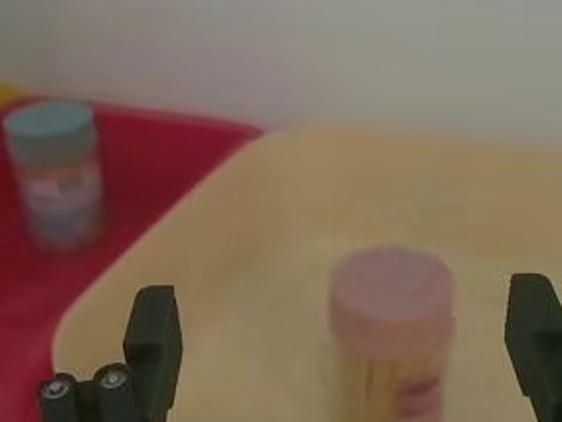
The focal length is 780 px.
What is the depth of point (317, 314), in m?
0.41
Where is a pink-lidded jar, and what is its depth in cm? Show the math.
Position in the image: (390, 292)
Edge pixels: (335, 355), (446, 355)
Size in the image = 446 - 335 = 111 px
Physical size: about 4.3 cm
Distance from the camera = focal length * physical size / size in the image = 780 * 4.3 / 111 = 30.2 cm
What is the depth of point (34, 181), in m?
0.45
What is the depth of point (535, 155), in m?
0.41
